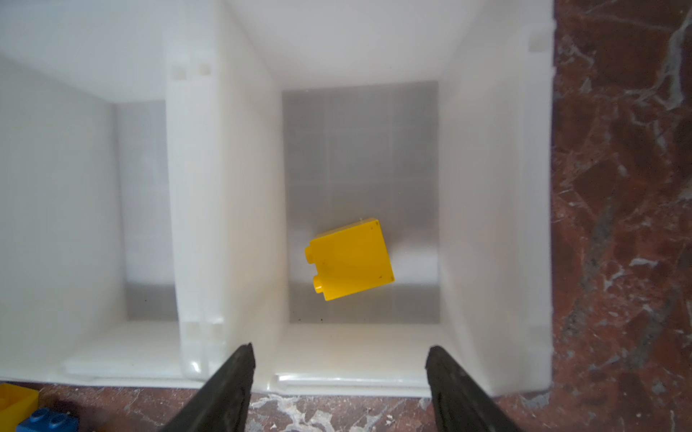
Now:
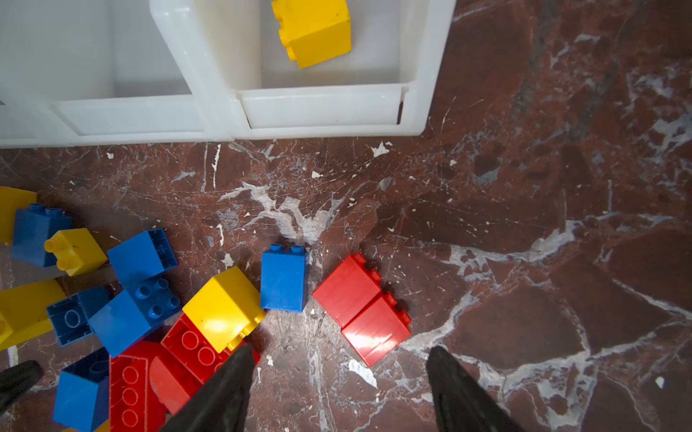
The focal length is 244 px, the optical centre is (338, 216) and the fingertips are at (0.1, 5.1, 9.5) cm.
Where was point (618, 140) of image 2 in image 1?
[680, 370]
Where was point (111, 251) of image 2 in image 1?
out of view
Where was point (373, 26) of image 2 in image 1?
[409, 242]
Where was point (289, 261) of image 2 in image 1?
out of view
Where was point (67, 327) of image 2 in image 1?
out of view
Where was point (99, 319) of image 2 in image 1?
out of view
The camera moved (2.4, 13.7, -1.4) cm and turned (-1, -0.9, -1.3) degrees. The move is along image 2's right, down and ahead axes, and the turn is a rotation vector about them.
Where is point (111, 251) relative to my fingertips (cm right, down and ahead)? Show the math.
In image 1: out of view, so can't triangulate
Estimated depth ≈ 18.8 cm
Right of the camera ≈ -17.6 cm
Down from the camera ≈ 2.5 cm
Offset = (right, down, depth) - fingertips = (-17.6, 2.5, 18.8) - (0.1, 5.1, 9.5) = (-17.7, -2.6, 9.3) cm
Between the fingers? no
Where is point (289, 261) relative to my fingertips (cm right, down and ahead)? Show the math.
In image 1: out of view, so can't triangulate
Estimated depth ≈ 17.3 cm
Right of the camera ≈ -3.5 cm
Down from the camera ≈ 3.0 cm
Offset = (right, down, depth) - fingertips = (-3.5, 3.0, 17.3) - (0.1, 5.1, 9.5) = (-3.6, -2.1, 7.8) cm
Between the fingers? no
